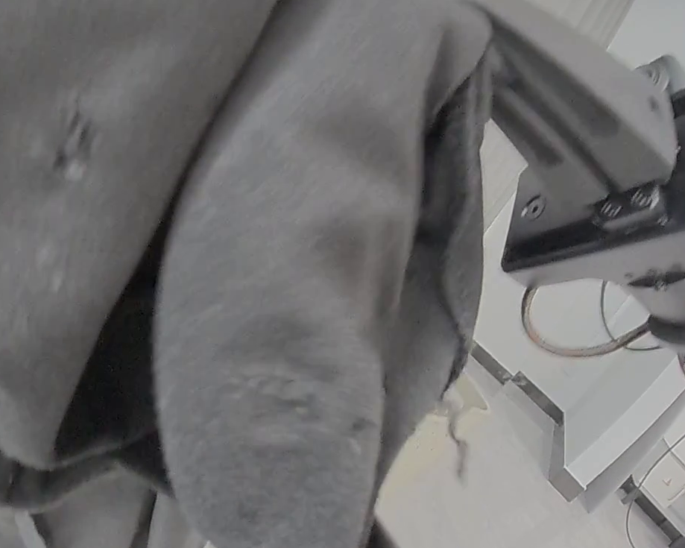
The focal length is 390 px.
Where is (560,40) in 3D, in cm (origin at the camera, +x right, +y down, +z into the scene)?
(5.2, -5.4, 7.7)

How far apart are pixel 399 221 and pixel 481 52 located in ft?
0.132

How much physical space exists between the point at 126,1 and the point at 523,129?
4.19 inches

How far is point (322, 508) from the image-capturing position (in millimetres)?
49

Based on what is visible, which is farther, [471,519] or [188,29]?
[471,519]

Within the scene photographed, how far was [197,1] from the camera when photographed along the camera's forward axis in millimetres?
35

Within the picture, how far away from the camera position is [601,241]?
108 millimetres

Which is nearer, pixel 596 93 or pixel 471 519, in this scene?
pixel 596 93

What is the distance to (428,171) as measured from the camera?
2.87 inches

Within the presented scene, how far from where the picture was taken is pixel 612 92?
0.253ft

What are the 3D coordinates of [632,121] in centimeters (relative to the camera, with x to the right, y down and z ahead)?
(6.9, -3.5, 7.7)

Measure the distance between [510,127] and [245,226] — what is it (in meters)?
0.098

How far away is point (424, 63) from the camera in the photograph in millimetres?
54

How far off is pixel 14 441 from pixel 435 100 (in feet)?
0.279

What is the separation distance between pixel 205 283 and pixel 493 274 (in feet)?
8.254

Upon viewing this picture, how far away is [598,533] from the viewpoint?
1312mm

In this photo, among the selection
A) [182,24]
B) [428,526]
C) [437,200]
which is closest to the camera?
[182,24]

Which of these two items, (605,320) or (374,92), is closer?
(374,92)

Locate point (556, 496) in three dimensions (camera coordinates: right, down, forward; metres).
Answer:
(0.909, 0.920, 1.383)

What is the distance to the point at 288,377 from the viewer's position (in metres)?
0.046

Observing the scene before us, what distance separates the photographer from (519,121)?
10.4 cm

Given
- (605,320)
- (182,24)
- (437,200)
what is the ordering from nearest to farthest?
1. (182,24)
2. (437,200)
3. (605,320)

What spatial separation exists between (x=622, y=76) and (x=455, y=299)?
2.85 inches
